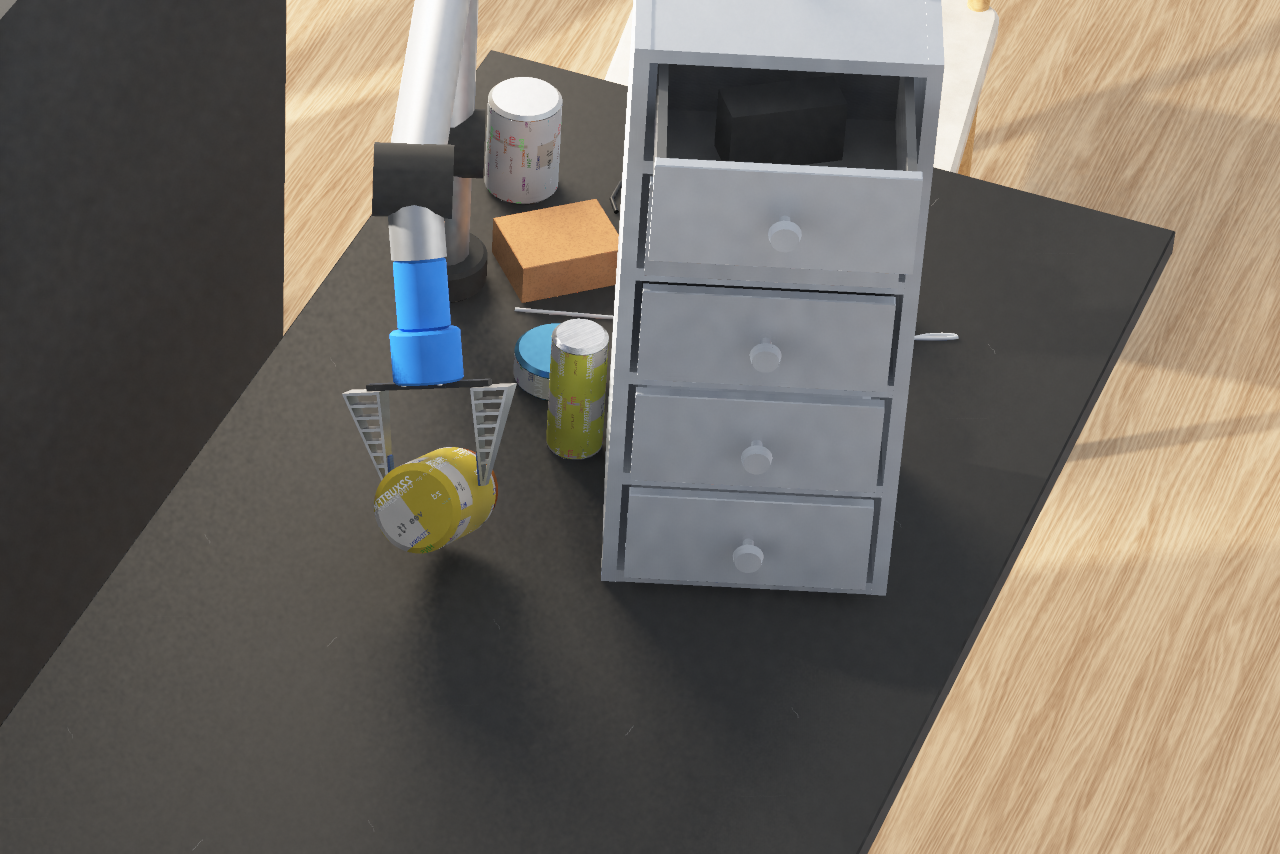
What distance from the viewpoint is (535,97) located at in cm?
500.4

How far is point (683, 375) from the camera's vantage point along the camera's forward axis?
444.3 cm

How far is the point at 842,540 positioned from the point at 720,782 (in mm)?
280

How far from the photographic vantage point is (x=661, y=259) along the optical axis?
419.9cm

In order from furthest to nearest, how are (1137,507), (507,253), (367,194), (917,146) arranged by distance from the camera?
(367,194) → (1137,507) → (507,253) → (917,146)

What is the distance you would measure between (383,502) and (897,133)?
58.1cm

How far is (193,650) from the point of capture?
450.9 centimetres

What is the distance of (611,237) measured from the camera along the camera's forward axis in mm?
4944

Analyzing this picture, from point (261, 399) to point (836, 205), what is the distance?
0.831 meters

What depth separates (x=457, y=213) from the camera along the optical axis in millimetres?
4871

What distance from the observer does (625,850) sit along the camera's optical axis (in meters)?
4.339

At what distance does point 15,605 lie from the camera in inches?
198.88

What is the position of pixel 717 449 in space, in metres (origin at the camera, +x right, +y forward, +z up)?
(0.069, 4.496, -0.020)

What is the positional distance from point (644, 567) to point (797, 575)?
0.457ft

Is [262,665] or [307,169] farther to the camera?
[307,169]

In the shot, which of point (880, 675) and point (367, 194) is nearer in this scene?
point (880, 675)

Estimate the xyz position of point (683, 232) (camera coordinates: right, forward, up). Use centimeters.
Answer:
(3.6, 418.1, 16.1)
